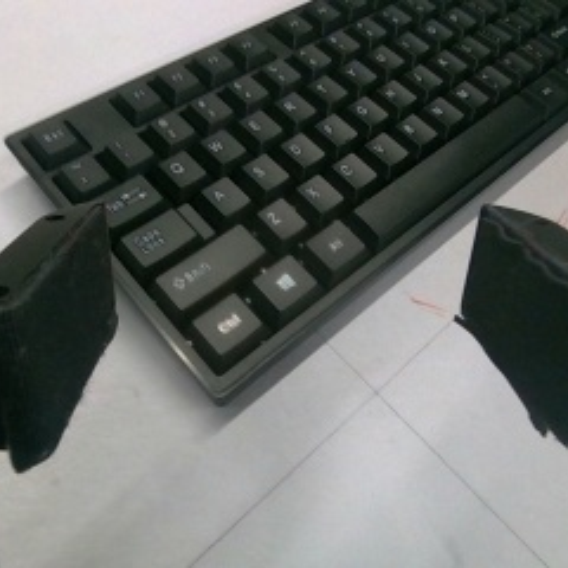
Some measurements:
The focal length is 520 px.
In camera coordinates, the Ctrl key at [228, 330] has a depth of 156 mm.
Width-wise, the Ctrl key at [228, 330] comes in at 20 mm.
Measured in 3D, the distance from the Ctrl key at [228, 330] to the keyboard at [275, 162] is 71 mm.
